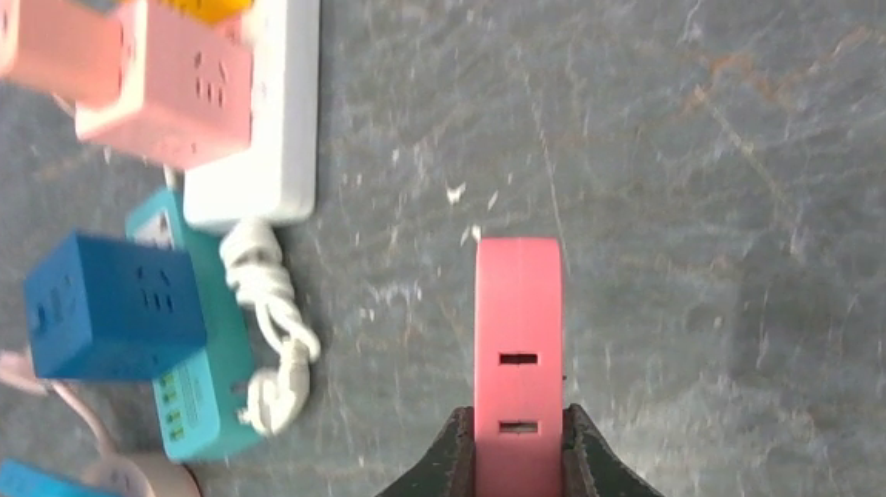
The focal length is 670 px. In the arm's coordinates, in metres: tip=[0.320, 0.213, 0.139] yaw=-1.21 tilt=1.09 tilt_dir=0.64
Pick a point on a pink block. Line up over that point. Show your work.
Pink block: pixel (174, 119)
Going straight down, the gripper lands at: (679, 424)
Gap right in the picture ~ -0.221 m
Gap up in the picture ~ 0.149 m
Picture right, in the arm's axes = (cos(yaw), sin(yaw)) = (cos(-1.21), sin(-1.21)) = (0.353, -0.936)
Picture up, in the arm's axes = (-sin(yaw), cos(yaw)) = (0.936, 0.353)
Move = gap right * picture right + gap up * picture up = -0.221 * (0.353, -0.936) + 0.149 * (0.936, 0.353) = (0.061, 0.259) m
Goal = tip + move = (0.320, 0.213) + (0.061, 0.259) = (0.381, 0.472) m
Distance to move = sqrt(0.061**2 + 0.259**2) = 0.266 m
Lined up before moving (within 0.02 m)? 0.266 >= 0.02, so no
